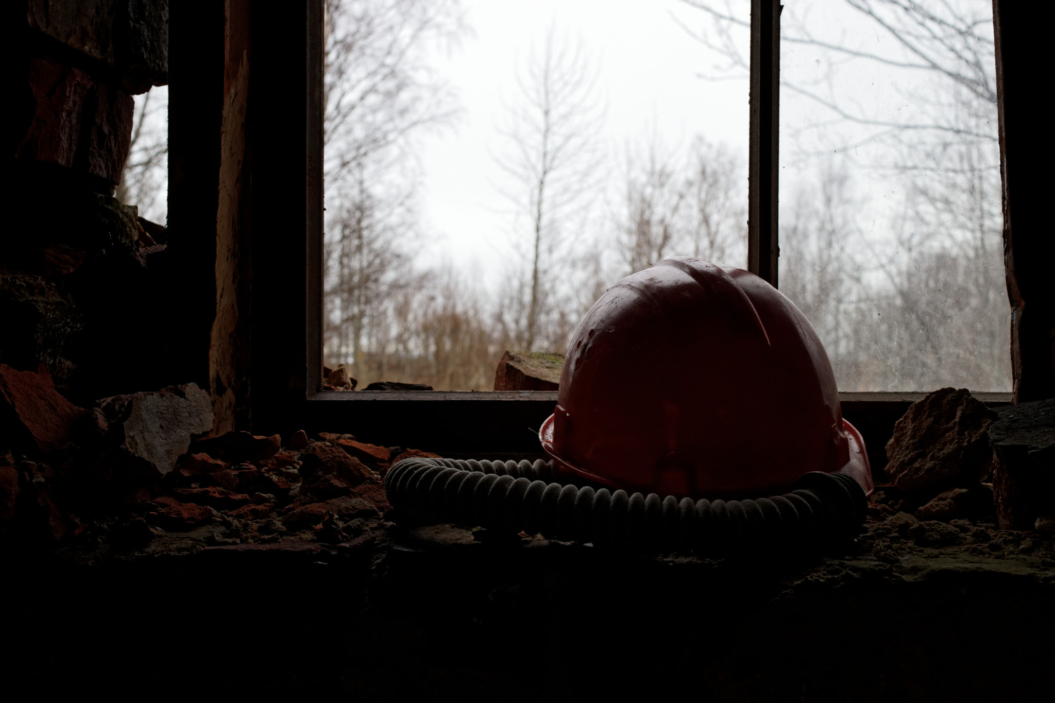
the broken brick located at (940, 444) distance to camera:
0.66 metres
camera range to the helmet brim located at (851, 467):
0.61 metres
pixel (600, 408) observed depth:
0.60 metres
